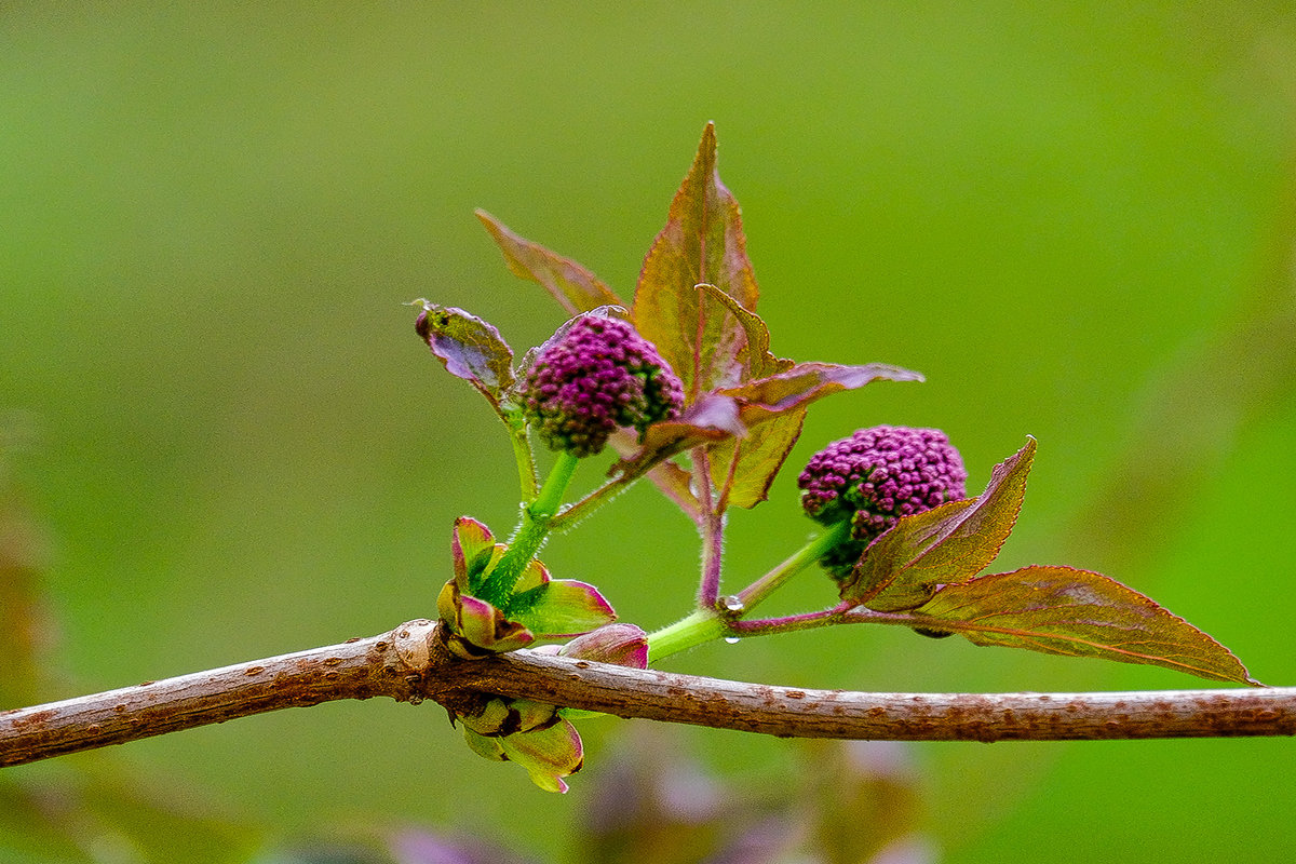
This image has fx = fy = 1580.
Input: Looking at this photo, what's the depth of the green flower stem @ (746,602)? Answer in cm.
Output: 13.7 centimetres
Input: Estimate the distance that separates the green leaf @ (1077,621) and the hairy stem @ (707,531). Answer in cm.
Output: 3.4 centimetres
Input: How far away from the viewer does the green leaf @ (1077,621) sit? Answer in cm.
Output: 13.5 centimetres
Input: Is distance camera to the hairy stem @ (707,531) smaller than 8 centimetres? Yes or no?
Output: no
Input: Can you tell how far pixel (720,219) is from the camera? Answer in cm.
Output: 14.4 centimetres
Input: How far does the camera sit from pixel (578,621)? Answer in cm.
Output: 13.6 centimetres
